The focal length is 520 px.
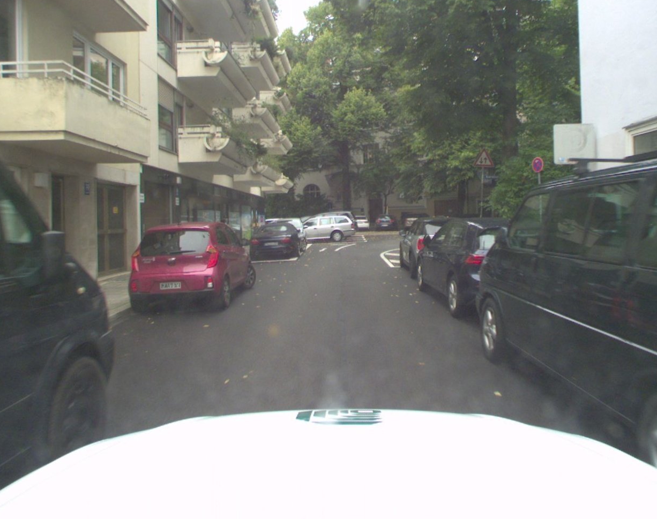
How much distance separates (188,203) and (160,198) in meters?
2.28

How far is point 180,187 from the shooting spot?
1739 centimetres

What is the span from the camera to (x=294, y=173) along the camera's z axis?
160 feet

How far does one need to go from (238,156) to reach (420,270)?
34.6ft

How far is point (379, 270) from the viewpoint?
13.9 metres

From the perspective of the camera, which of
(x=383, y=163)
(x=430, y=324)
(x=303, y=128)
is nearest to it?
(x=430, y=324)

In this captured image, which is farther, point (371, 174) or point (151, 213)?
point (371, 174)

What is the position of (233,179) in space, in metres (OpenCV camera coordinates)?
(-4.65, -3.85, 25.14)

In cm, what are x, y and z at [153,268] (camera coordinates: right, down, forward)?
(-283, 14, 844)

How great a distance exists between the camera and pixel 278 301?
30.4 feet

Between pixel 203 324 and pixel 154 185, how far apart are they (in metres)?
9.31

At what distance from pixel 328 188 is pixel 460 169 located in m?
19.6

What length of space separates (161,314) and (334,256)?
10.4m

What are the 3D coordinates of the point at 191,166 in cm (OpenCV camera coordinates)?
(-489, -324, 1824)

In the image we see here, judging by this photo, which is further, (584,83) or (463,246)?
(584,83)

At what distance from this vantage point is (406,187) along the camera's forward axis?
42.4 meters

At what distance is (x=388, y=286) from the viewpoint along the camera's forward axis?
1064cm

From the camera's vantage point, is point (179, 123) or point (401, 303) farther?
point (179, 123)

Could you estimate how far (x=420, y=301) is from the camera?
885cm

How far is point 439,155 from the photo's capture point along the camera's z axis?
3869 centimetres

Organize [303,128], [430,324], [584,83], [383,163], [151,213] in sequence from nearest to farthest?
[430,324], [584,83], [151,213], [303,128], [383,163]

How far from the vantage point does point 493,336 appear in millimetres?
5484

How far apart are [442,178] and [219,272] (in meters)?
33.6
